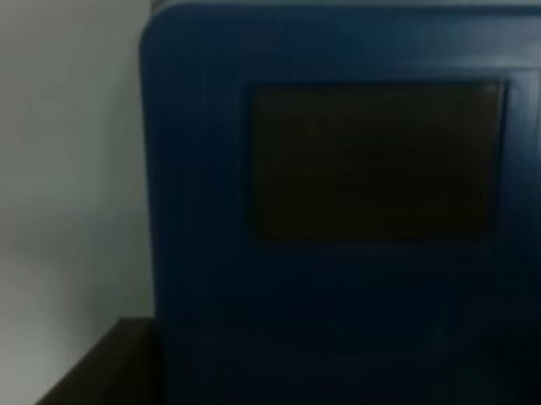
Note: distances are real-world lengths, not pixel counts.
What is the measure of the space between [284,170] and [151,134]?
1.6 centimetres

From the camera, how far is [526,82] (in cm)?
9.8

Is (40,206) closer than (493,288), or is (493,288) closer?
(493,288)

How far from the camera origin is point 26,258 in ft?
0.470

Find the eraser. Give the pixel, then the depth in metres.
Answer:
(365,267), 0.105 metres

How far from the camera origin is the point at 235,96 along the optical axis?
0.099m

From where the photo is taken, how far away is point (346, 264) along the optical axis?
0.105 m

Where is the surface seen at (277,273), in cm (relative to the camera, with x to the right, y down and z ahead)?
(0.1, 0.9, 10.6)

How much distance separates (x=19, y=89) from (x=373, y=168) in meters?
0.061

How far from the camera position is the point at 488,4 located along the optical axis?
9.6 cm

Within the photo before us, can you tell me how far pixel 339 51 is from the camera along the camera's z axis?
3.82 inches

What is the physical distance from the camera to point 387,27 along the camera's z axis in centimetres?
9.6

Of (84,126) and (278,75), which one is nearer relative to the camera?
(278,75)

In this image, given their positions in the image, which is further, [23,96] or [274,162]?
[23,96]

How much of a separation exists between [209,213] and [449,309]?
0.032 meters

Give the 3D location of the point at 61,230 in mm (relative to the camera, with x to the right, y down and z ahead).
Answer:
(-33, 4, 142)

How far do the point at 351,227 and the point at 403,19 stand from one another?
0.084 feet

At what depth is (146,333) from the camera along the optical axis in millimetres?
113
